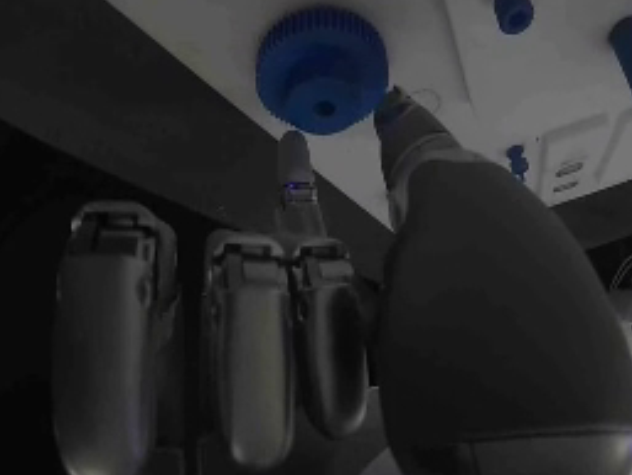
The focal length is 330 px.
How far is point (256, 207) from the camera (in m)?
0.283
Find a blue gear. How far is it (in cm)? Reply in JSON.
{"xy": [323, 67], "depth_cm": 12.9}
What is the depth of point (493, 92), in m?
0.160
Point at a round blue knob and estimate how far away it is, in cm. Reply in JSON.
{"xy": [510, 3], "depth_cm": 9.8}
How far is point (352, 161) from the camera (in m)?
0.228
